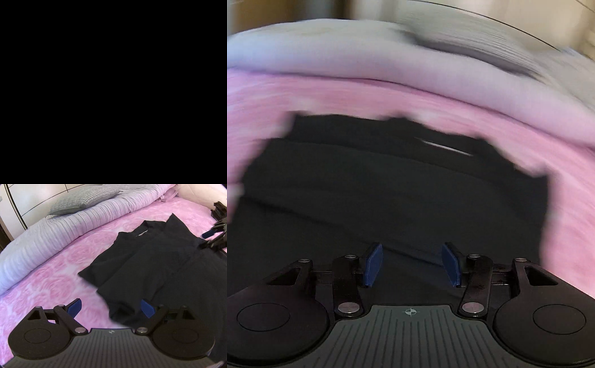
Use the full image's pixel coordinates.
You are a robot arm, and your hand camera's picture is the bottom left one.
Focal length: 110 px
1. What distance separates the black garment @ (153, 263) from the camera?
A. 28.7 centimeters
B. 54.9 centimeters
A.
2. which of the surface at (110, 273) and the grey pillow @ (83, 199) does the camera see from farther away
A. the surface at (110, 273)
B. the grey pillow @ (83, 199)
B.
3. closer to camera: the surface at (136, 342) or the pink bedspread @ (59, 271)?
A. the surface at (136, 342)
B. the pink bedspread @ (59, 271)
A.
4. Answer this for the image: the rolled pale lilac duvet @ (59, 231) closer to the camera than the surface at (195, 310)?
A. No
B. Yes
A.
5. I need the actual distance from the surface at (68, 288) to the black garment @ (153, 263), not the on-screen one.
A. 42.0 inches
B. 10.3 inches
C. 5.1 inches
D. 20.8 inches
B.
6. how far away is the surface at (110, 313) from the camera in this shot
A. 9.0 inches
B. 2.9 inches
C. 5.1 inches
A.
